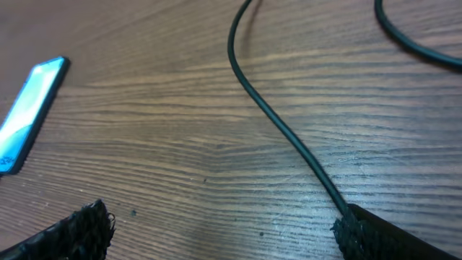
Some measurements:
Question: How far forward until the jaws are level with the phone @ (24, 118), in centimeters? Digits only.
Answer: 18.9

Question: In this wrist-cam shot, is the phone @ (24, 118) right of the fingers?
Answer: no

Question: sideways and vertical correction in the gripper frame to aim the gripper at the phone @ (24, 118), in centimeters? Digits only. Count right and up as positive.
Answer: [-25.0, -3.5]

